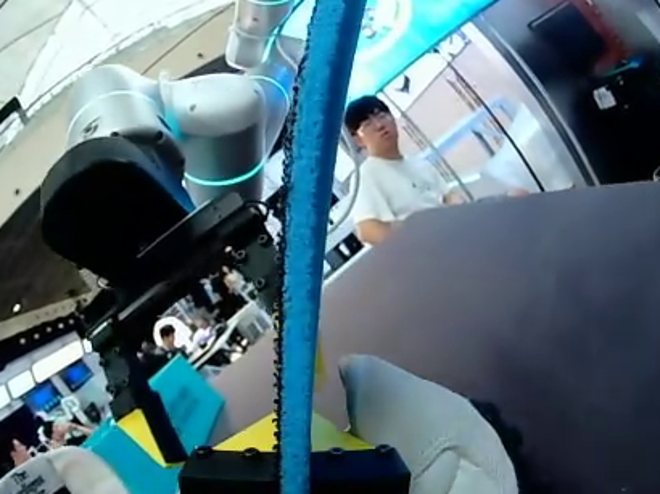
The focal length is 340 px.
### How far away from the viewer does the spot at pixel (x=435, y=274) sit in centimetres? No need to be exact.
~46 cm

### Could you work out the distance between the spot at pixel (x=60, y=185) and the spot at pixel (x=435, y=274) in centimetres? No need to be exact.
~44 cm

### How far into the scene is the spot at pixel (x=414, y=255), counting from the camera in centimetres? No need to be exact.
~61 cm

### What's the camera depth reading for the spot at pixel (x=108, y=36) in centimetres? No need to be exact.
~386 cm

